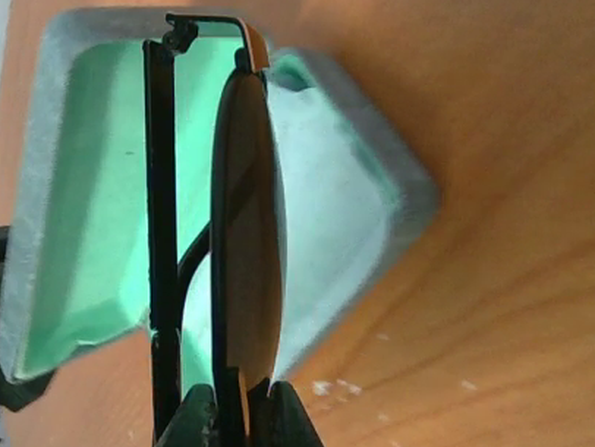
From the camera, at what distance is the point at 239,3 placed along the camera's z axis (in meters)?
0.207

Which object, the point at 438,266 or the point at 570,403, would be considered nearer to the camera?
the point at 570,403

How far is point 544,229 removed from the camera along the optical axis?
0.134 m

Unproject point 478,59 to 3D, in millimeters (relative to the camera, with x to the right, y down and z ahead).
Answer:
(42, -39, 140)

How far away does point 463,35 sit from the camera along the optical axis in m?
0.142

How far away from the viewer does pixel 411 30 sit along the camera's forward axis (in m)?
0.153

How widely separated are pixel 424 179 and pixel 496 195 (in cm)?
1.9

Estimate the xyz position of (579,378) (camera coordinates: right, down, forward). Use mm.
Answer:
(61, 34, 132)

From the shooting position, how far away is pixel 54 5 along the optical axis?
0.361 metres

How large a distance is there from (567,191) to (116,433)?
13.05 inches

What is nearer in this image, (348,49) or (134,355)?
(348,49)

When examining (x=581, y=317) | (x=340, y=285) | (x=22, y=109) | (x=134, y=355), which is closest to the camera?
(x=581, y=317)

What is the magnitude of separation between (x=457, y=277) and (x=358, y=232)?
0.105 feet

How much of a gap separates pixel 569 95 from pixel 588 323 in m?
0.048

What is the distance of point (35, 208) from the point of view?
0.529 feet

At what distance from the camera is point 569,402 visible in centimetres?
13.5

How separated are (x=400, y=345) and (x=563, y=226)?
0.196 ft

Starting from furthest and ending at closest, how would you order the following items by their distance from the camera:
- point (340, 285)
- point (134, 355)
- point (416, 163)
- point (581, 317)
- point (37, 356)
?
point (134, 355)
point (37, 356)
point (340, 285)
point (416, 163)
point (581, 317)

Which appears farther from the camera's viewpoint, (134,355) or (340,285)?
(134,355)

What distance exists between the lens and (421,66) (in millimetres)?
152

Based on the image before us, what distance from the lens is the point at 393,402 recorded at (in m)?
0.175

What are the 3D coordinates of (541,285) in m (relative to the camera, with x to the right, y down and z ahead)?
(0.055, 0.014, 0.136)

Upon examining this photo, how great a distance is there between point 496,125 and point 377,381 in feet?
0.279
